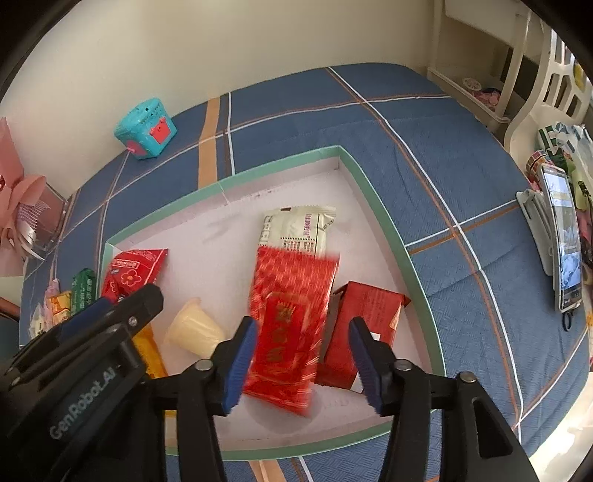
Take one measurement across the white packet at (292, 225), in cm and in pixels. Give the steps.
Physical size: about 5.2 cm
Endpoints: (263, 220), (325, 231)
Size in pixels = sqrt((325 - 263)^2 + (231 - 220)^2) = 63 px
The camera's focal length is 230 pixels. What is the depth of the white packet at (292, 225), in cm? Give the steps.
Depth = focal length * physical size / size in pixels = 230 * 5.2 / 63 = 19.0 cm
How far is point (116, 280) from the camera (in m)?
0.154
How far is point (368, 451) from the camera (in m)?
0.124
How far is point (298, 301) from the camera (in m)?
0.148
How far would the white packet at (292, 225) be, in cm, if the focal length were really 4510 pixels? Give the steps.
Depth = focal length * physical size / size in pixels = 4510 * 5.2 / 63 = 372.3 cm
